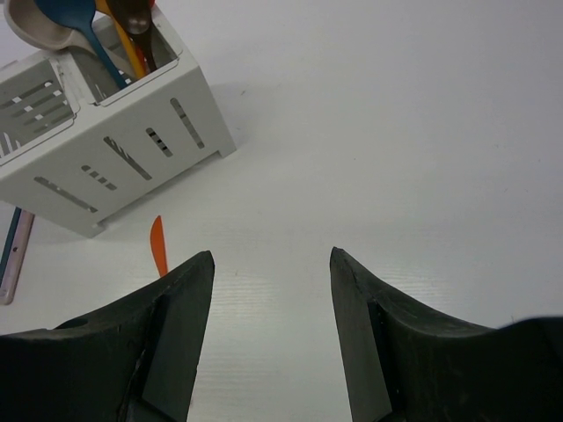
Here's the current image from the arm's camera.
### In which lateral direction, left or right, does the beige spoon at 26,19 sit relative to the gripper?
Left.

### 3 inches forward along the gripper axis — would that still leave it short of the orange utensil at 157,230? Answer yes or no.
Yes.

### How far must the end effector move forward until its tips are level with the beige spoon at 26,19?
8.1 inches.

